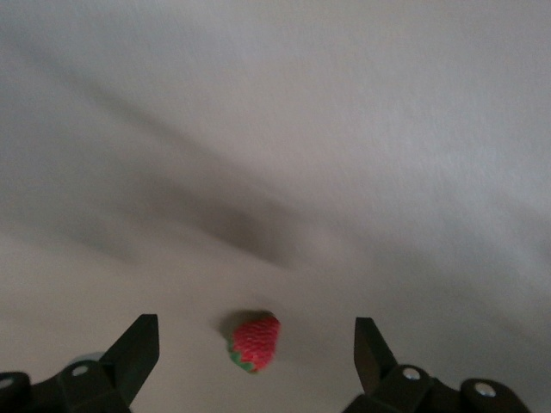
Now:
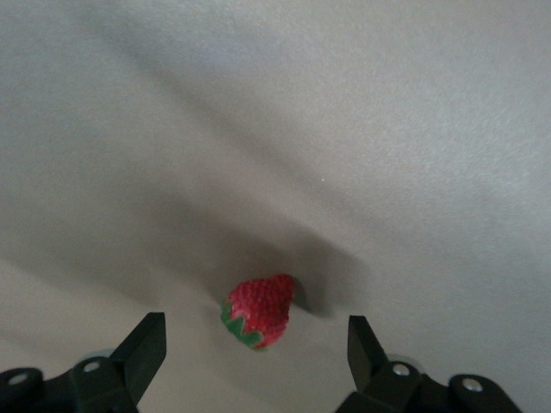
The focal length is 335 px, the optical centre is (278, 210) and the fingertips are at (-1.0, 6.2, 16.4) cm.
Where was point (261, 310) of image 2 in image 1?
[254, 347]
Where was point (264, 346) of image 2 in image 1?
[256, 370]
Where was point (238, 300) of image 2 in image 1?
[237, 340]
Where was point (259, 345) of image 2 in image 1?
[252, 370]
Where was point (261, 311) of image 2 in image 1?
[254, 347]
